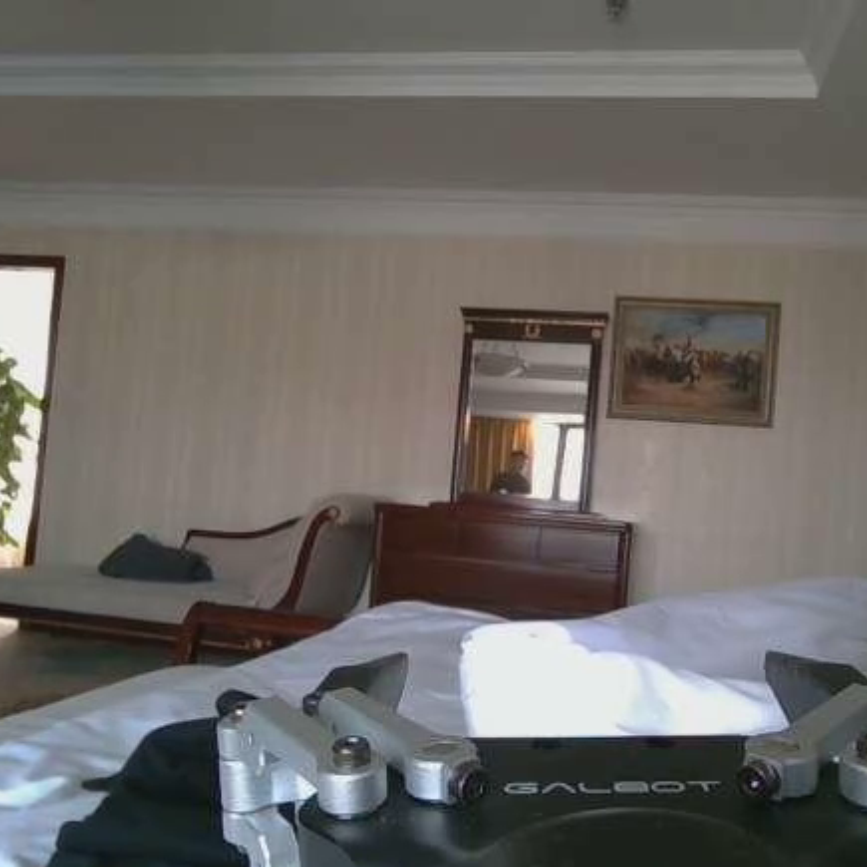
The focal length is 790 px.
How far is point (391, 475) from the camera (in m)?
3.87
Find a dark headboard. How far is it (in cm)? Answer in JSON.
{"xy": [505, 559], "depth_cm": 333.8}
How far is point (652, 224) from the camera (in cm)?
372.5
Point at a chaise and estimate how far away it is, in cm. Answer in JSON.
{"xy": [291, 577], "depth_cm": 321.0}
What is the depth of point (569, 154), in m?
3.33
